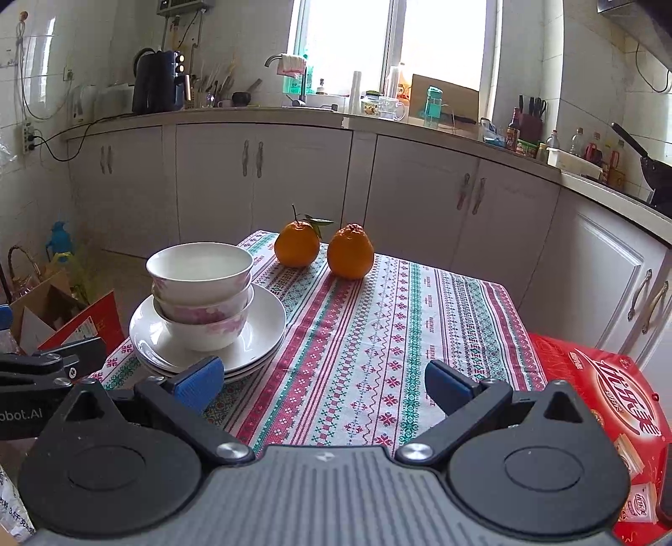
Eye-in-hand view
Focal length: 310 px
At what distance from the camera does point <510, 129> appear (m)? 1.197 meters from the camera.
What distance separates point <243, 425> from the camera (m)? Looks like 0.274 meters.
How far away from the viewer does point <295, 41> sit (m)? Around 1.294 meters.
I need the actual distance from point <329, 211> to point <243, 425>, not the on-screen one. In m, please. Around 1.013 meters, point to point.
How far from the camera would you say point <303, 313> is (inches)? 17.4 inches or so.
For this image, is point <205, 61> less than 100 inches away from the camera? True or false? True
